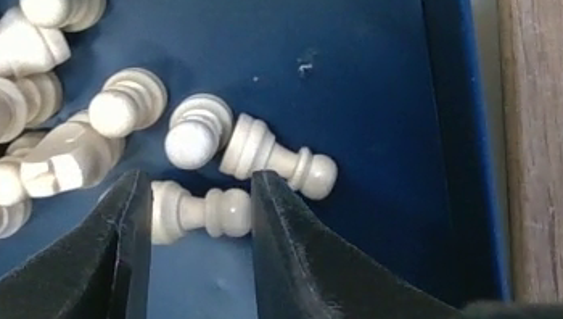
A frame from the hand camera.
**Pixel column 554, row 173 or pixel column 192, row 266: which one is nearer the camera?**
pixel column 554, row 173

**How far would I have to move to get from pixel column 473, row 169 to pixel column 312, row 269 in a straight line? (in mm) Leave out the unit.**
54

**Guess how far pixel column 66, row 87 is from the lens. (in mm) Leave out the unit.**
178

**Of pixel column 312, row 269 and pixel column 473, row 169, which sits deeper in the scene?**
pixel column 473, row 169

**Pixel column 325, row 295 vs pixel column 409, row 111: is the first one farther from the camera? Write 1 for yes and 0 for no.**
0

